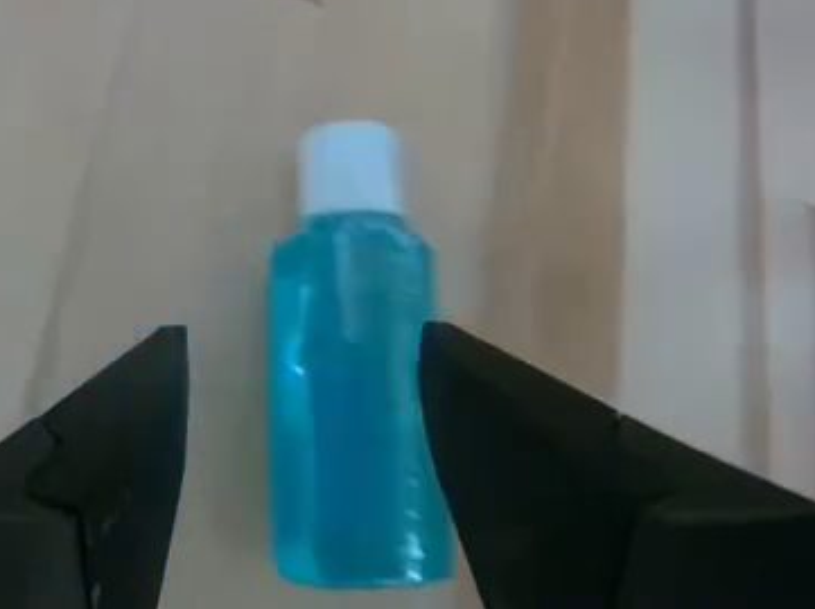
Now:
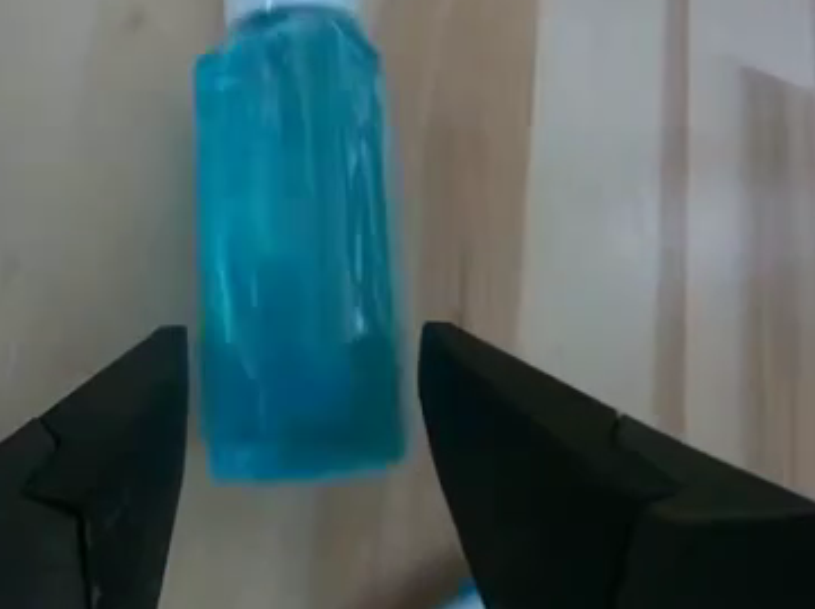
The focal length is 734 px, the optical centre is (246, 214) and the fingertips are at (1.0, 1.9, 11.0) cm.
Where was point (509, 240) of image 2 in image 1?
[609, 358]
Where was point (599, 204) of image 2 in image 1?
[687, 325]
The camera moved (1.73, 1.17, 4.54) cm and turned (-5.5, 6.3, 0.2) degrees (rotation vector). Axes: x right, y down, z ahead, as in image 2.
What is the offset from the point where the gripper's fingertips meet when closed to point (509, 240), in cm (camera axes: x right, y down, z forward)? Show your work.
Same point in image 1: (609, 358)
Lens distortion: small
Without the rotation = (609, 358) rotated by (5.5, -6.3, -0.2) degrees = (510, 280)
Parallax in y = 280 - 240 = 40 px
Pixels from centre = 280 - 214 = 66 px
Depth = (focal length × move down - pixels from centre × move ahead) / parallax = (734 × 1.17 - 66 × 4.54) / 40 = (858.78 - 299.64) / 40 = 559.14 / 40 = 14.0 cm
Right of the camera = (x - centre x) × depth / focal length = (509 - 246) × 14.0 / 734 = 5.0 cm
Down from the camera = (y - centre y) × depth / focal length = (240 - 214) × 14.0 / 734 = 0.5 cm
From the fingertips = (right, down, depth) - fingertips = (5.0, 0.5, 14.0) - (1.0, 1.9, 11.0) = (4.0, -1.4, 3.0) cm
If I closed now, would that point be between the fingertips? no
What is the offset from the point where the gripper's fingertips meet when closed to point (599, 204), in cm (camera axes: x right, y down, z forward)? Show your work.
Same point in image 1: (687, 325)
Lens distortion: small
Without the rotation = (687, 325) rotated by (5.5, -6.3, -0.2) degrees = (580, 248)
Parallax in y = 248 - 204 = 44 px
Pixels from centre = 248 - 214 = 34 px
Depth = (focal length × move down - pixels from centre × move ahead) / parallax = (734 × 1.17 - 34 × 4.54) / 44 = (858.78 - 154.36) / 44 = 704.42 / 44 = 16.0 cm
Right of the camera = (x - centre x) × depth / focal length = (599 - 246) × 16.0 / 734 = 7.7 cm
Down from the camera = (y - centre y) × depth / focal length = (204 - 214) × 16.0 / 734 = -0.2 cm
From the fingertips = (right, down, depth) - fingertips = (7.7, -0.2, 16.0) - (1.0, 1.9, 11.0) = (6.7, -2.1, 5.0) cm
If I closed now, would that point be between the fingertips? no
